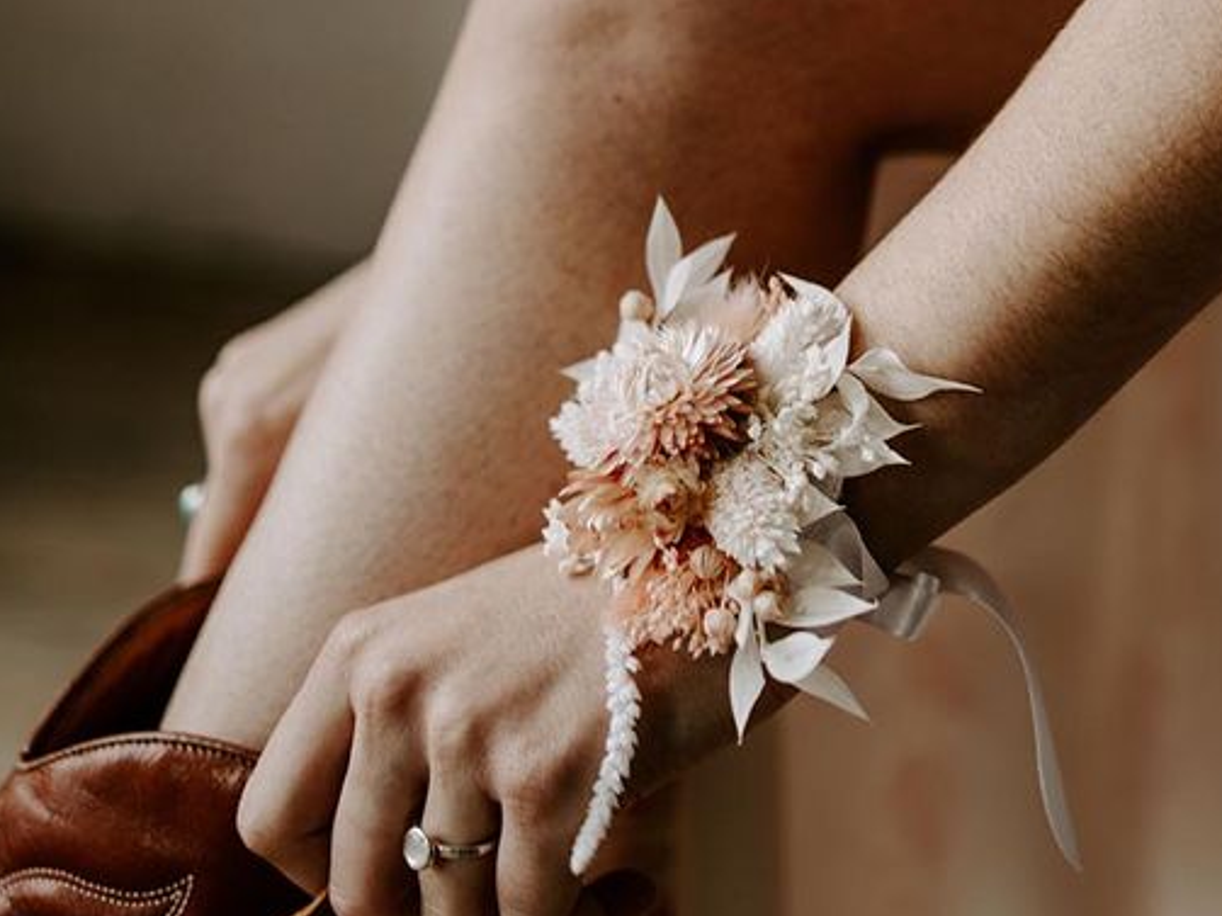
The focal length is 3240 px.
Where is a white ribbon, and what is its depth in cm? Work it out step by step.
Position in the image: (987, 596)
Opposite edges: (841, 516), (1082, 871)
Size in pixels = sqrt((1082 - 841)^2 + (871 - 516)^2) = 429 px
Actual size ≈ 9.1 cm
Depth = focal length * actual size / size in pixels = 3240 * 9.1 / 429 = 68.7 cm
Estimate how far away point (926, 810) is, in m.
0.94
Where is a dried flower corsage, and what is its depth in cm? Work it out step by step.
Position in the image: (720, 482)
Opposite edges: (584, 871), (730, 239)
Size in pixels = sqrt((730 - 584)^2 + (871 - 239)^2) = 649 px
Actual size ≈ 13.6 cm
Depth = focal length * actual size / size in pixels = 3240 * 13.6 / 649 = 67.9 cm
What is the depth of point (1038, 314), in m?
0.66
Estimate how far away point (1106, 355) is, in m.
0.68
